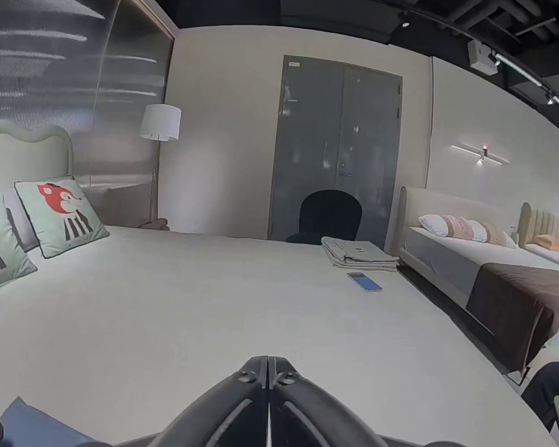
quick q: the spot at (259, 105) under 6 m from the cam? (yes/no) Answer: yes
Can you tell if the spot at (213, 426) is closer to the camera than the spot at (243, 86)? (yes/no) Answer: yes
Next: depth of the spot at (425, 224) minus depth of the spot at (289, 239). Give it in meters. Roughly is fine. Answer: by 0.7 m
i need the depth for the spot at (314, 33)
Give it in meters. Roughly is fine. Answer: I'd estimate 2.5 m.
